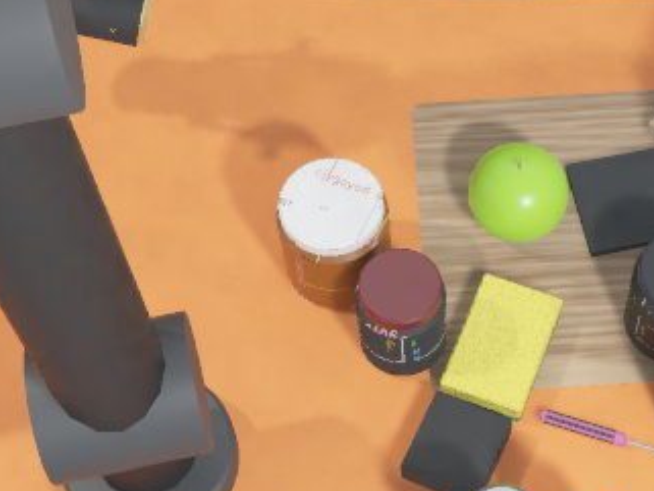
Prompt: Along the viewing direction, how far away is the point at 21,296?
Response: 0.87 metres.

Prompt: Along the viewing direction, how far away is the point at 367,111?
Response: 1.35 metres.

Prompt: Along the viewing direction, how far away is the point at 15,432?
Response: 1.24 metres.

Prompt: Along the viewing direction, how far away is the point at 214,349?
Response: 1.26 metres.

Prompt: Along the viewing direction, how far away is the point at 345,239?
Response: 1.18 metres.

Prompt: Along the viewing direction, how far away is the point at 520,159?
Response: 1.23 metres.

